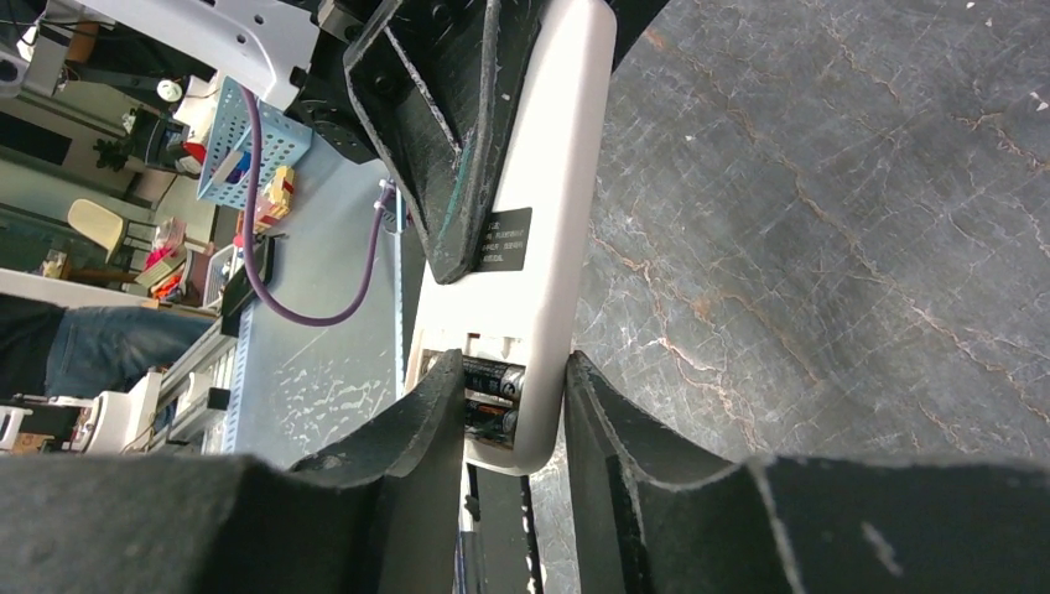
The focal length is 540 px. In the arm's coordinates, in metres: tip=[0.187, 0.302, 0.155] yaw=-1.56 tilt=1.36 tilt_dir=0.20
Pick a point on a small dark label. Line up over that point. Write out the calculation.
Small dark label: pixel (504, 240)
Going straight down, the gripper lands at: (730, 426)
Offset right in the picture ≈ 0.011 m, ignoring height (the point only appears left of the landing spot because of the viewpoint)
Offset up in the picture ≈ 0.027 m
Picture right, in the arm's axes = (cos(yaw), sin(yaw)) = (cos(-1.56), sin(-1.56)) = (0.011, -1.000)
Picture up, in the arm's axes = (-sin(yaw), cos(yaw)) = (1.000, 0.011)
Move = offset right × picture right + offset up × picture up = 0.011 × (0.011, -1.000) + 0.027 × (1.000, 0.011) = (0.027, -0.011) m
New position = tip + move = (0.187, 0.302) + (0.027, -0.011) = (0.214, 0.291) m
Distance to move = √(0.027² + (-0.011)²) = 0.029 m
Lined up before moving (within 0.02 m)? 0.029 ≥ 0.02, so no
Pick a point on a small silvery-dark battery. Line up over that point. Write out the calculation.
Small silvery-dark battery: pixel (490, 417)
Going straight down, the gripper lands at: (730, 426)
Offset right in the picture ≈ 0.001 m
Offset up in the picture ≈ -0.018 m
Picture right, in the arm's axes = (cos(yaw), sin(yaw)) = (cos(-1.56), sin(-1.56)) = (0.011, -1.000)
Picture up, in the arm's axes = (-sin(yaw), cos(yaw)) = (1.000, 0.011)
Move = offset right × picture right + offset up × picture up = 0.001 × (0.011, -1.000) + (-0.018) × (1.000, 0.011) = (-0.018, -0.001) m
New position = tip + move = (0.187, 0.302) + (-0.018, -0.001) = (0.169, 0.301) m
Distance to move = √((-0.018)² + (-0.001)²) = 0.018 m
Lined up before moving (within 0.02 m)? 0.018 < 0.02, so yes
